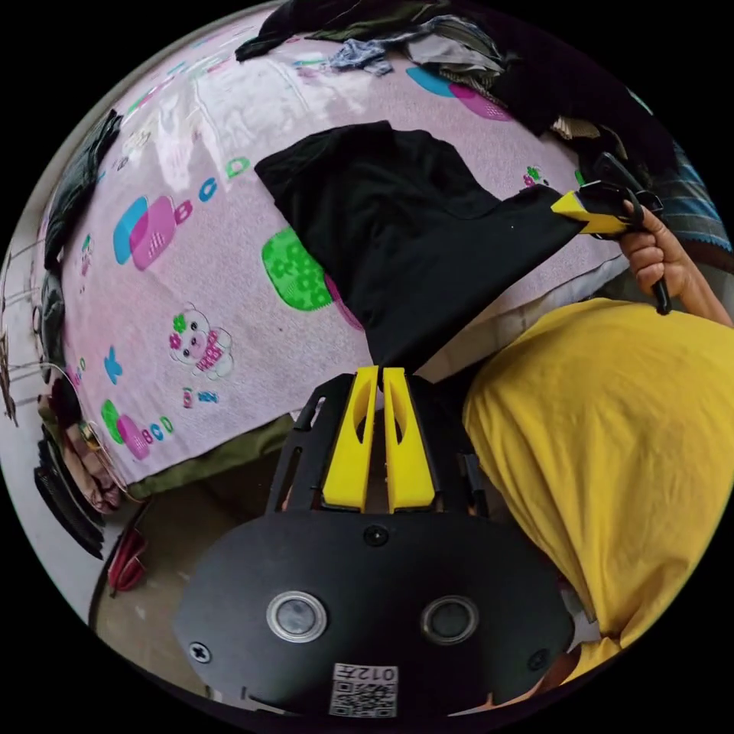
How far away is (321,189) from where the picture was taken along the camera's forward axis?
0.929ft

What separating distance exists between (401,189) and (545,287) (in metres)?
0.36

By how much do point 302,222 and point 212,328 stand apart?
25.9 cm

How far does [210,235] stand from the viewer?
29.5cm

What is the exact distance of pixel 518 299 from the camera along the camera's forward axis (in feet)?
1.17

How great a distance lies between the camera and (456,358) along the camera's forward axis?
0.39 meters

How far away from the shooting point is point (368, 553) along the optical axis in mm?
43

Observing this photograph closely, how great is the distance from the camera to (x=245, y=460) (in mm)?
434

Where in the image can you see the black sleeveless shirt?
[404, 237]

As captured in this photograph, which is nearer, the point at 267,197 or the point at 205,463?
the point at 267,197

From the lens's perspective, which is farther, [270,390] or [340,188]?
[270,390]

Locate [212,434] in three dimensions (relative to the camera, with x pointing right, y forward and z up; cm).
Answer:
(-36.3, 40.5, -14.1)

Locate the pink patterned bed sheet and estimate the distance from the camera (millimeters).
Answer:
(190, 306), 332 millimeters

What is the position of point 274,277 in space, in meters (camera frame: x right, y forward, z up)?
(-0.164, 0.324, 0.162)

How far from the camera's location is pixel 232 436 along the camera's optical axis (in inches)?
16.22

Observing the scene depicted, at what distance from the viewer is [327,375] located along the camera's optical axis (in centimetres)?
36.1

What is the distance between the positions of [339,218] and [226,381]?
373 millimetres

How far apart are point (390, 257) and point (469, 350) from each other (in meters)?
0.22
